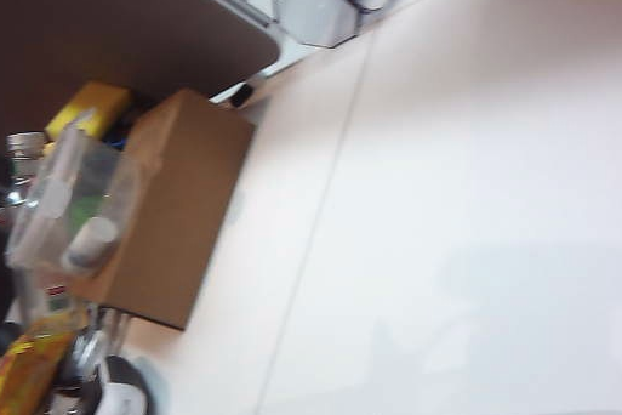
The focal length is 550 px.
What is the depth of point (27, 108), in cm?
92.8
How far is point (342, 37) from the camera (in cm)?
51.1
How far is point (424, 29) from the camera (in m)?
0.421
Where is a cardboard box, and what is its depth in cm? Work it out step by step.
Position in the image: (188, 143)
Edge pixels: (127, 311), (204, 97)
Span in pixels = √((204 − 127)² + (311 − 97)²) = 227 px
Real span ≈ 23.5 cm
Distance = focal length × real span ÷ span in pixels = 550 × 23.5 ÷ 227 = 56.9 cm
